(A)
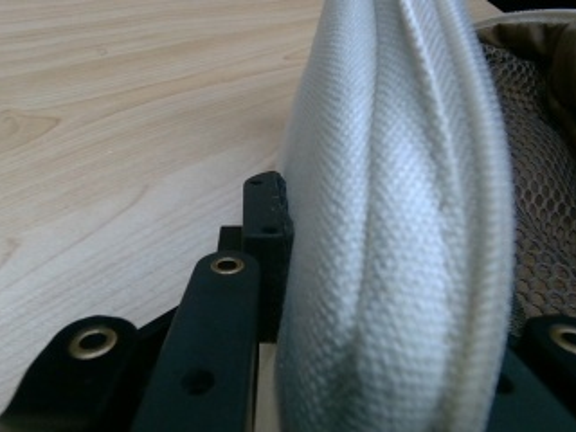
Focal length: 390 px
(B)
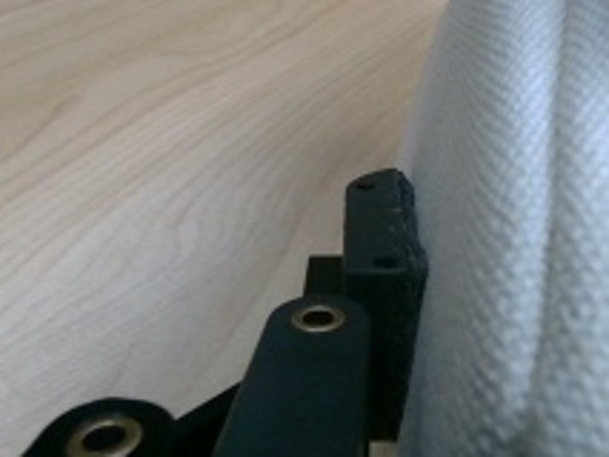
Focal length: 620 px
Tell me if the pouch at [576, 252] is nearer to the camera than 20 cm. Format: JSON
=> {"value": true}
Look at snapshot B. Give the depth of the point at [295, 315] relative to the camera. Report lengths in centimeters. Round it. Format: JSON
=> {"value_cm": 8}
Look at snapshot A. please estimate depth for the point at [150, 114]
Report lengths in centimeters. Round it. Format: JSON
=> {"value_cm": 23}
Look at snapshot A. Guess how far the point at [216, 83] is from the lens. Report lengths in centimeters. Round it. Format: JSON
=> {"value_cm": 26}
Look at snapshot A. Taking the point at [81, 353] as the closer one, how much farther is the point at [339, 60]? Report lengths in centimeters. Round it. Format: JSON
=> {"value_cm": 3}
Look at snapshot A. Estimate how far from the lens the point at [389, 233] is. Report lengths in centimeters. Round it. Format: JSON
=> {"value_cm": 7}
